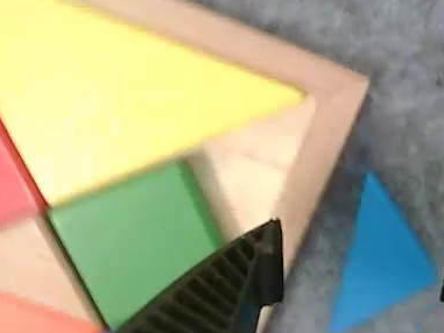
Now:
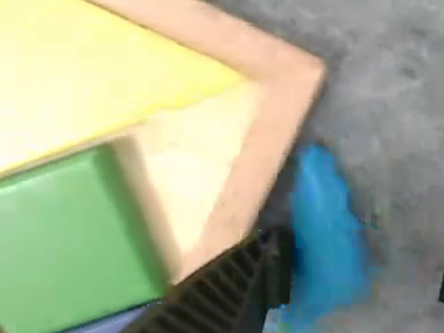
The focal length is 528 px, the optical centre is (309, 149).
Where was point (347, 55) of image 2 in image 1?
[388, 72]
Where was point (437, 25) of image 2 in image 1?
out of view
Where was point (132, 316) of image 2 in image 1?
hidden
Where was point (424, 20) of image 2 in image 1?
out of view
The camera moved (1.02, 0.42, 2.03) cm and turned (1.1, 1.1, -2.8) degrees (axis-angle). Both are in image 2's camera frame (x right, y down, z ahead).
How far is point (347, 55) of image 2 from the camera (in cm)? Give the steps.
Match in image 1: (388, 72)
Lens distortion: small
Without the rotation = (388, 72) rotated by (-1.1, -1.1, 2.8) degrees = (381, 86)
Disparity in x = 381 − 347 = 34 px
Pixels from centre = 381 − 309 = 72 px
Depth = (focal length × move right − pixels from centre × move ahead) / disparity = (528 × 1.02 − 72 × 2.03) / 34 = (538.56 − 146.16) / 34 = 392.4 / 34 = 11.5 cm
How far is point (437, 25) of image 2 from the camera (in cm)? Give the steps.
Match in image 1: out of view, so can't triangulate
Depth ≈ 11.6 cm
